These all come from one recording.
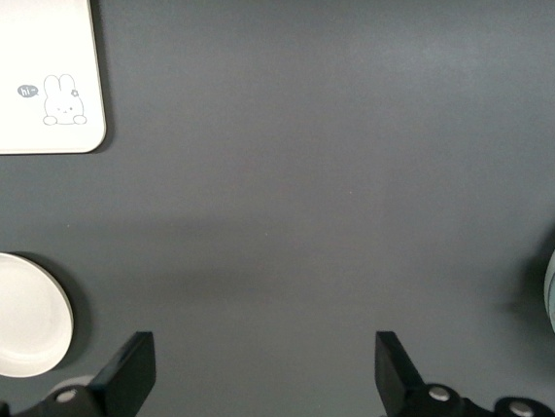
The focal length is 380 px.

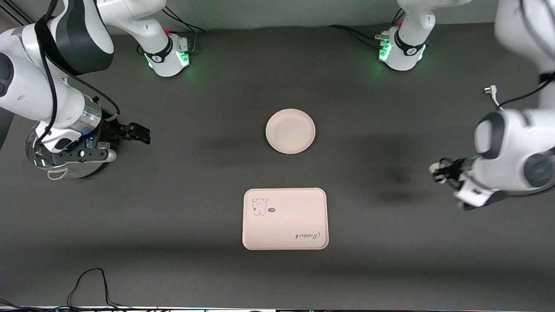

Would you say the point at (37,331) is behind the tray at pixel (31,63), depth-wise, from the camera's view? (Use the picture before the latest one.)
Yep

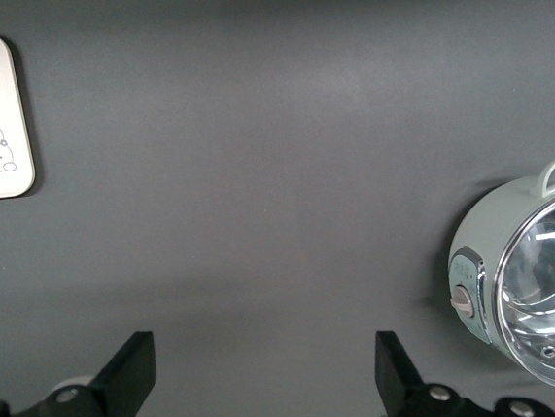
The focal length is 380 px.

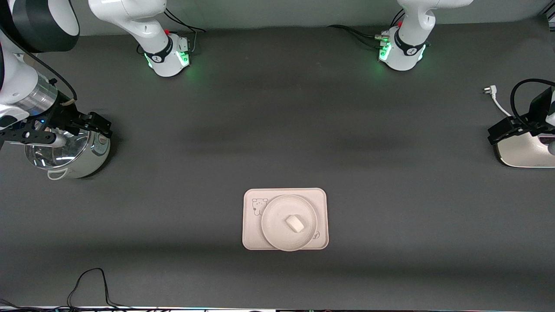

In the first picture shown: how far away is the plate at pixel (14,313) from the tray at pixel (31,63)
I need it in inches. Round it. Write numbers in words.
Fourteen inches

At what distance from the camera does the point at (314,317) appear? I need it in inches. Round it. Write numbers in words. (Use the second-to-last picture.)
Twenty-two inches

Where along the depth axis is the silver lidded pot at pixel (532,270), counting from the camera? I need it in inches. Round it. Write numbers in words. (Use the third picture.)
Twenty inches

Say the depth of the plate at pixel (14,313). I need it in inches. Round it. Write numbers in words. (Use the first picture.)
Twenty-two inches

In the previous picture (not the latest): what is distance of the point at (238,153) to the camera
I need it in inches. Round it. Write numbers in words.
Twenty-one inches

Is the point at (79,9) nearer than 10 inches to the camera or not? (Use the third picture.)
Nope

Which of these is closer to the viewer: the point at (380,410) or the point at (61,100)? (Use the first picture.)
The point at (61,100)

